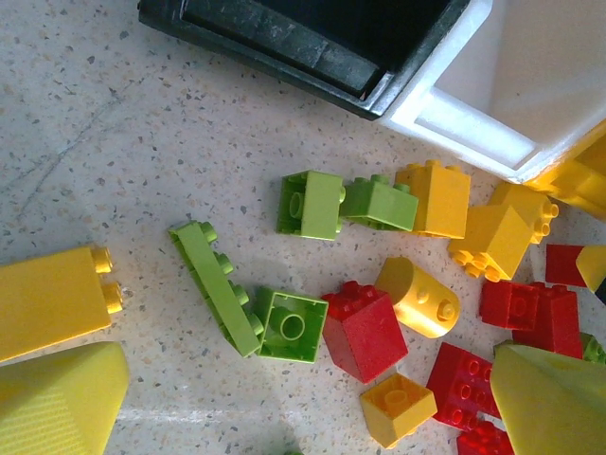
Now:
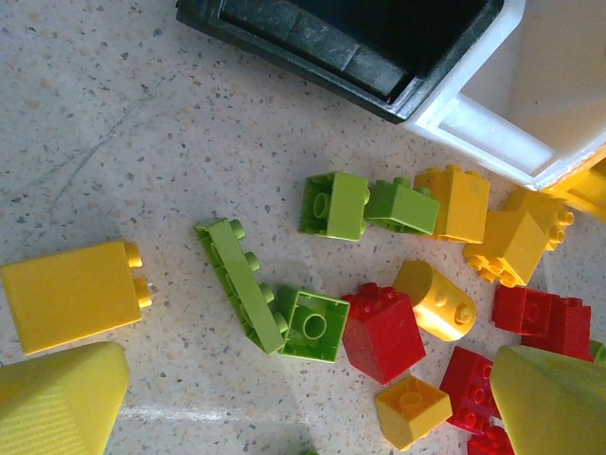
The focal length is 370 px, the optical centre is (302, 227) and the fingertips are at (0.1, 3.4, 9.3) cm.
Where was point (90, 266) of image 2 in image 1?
[56, 273]
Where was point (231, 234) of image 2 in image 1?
[202, 237]
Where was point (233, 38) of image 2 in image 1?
[198, 38]
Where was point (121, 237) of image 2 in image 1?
[93, 242]
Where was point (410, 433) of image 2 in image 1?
[394, 431]
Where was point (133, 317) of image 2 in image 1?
[102, 322]
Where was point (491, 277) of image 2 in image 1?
[477, 272]
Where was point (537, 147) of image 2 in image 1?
[518, 140]
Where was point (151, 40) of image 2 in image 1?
[118, 43]
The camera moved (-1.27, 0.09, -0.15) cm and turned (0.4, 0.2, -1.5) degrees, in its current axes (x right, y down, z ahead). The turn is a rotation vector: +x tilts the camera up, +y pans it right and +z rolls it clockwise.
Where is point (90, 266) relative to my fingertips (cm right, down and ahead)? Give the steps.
Match in image 1: (56, 273)
Lens distortion: small
Corrected for the turn = (56, 273) rotated by (-0.4, -0.2, 1.5) degrees = (53, 269)
Disparity in x = 53 - 90 = -37 px
Pixels from centre = 53 - 302 = -249 px
Depth = (focal length * move right - pixels from centre * move ahead) / disparity = (370 * (-1.27) - (-249) * (-0.15)) / (-37) = (-469.9 - 37.35) / (-37) = -507.25 / (-37) = 13.7 cm
Right of the camera = (x - centre x) * depth / focal length = (90 - 302) * 13.7 / 370 = -7.8 cm
Down from the camera = (y - centre y) * depth / focal length = (266 - 227) * 13.7 / 370 = 1.4 cm
From the fingertips = (right, down, depth) - fingertips = (-7.8, 1.4, 13.7) - (0.1, 3.4, 9.3) = (-7.9, -2.0, 4.4) cm
Between the fingers? no
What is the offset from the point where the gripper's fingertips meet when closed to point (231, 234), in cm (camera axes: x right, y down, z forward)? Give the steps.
Match in image 1: (202, 237)
Lens distortion: small
Corrected for the turn = (202, 237) rotated by (-0.4, -0.2, 1.5) degrees = (200, 237)
Disparity in x = 200 - 231 = -31 px
Pixels from centre = 200 - 302 = -102 px
Depth = (focal length * move right - pixels from centre * move ahead) / disparity = (370 * (-1.27) - (-102) * (-0.15)) / (-31) = (-469.9 - 15.3) / (-31) = -485.2 / (-31) = 15.7 cm
Right of the camera = (x - centre x) * depth / focal length = (231 - 302) * 15.7 / 370 = -3.0 cm
Down from the camera = (y - centre y) * depth / focal length = (234 - 227) * 15.7 / 370 = 0.3 cm
From the fingertips = (right, down, depth) - fingertips = (-3.0, 0.3, 15.7) - (0.1, 3.4, 9.3) = (-3.1, -3.1, 6.4) cm
Between the fingers? no
